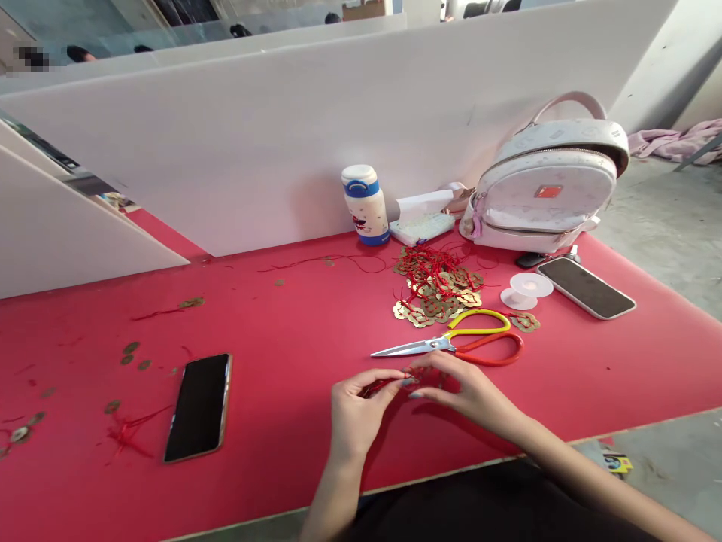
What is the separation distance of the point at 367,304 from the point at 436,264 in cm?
17.1

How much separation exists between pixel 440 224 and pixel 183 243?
693 mm

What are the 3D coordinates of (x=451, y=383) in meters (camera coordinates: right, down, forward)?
(0.121, 0.199, 0.308)

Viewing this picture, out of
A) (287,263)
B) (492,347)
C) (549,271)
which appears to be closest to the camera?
(492,347)

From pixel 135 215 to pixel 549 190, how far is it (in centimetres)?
121.2

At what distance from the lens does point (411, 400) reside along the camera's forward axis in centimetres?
33.3

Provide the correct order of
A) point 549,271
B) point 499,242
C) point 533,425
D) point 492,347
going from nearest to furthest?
point 533,425 < point 492,347 < point 499,242 < point 549,271

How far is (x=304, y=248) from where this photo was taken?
61.1cm

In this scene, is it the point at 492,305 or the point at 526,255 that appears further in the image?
the point at 526,255

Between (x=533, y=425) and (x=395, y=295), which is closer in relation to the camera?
(x=533, y=425)

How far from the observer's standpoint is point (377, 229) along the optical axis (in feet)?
1.670

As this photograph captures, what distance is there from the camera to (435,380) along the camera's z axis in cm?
32.0

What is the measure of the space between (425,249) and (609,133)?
0.354 metres

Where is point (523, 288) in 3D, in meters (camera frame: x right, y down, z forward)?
(0.260, 0.038, 0.356)

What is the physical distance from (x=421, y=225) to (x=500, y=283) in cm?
22.6

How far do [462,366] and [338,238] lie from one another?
46.1 cm

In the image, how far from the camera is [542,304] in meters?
0.392

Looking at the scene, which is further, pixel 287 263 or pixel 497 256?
pixel 287 263

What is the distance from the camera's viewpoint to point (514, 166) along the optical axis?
13.05 inches

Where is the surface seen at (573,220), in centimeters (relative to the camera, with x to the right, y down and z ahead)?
(35.0, -11.0, 36.0)

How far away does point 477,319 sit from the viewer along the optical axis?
0.388 meters

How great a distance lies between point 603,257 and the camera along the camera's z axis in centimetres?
43.9

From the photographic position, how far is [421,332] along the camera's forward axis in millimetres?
397
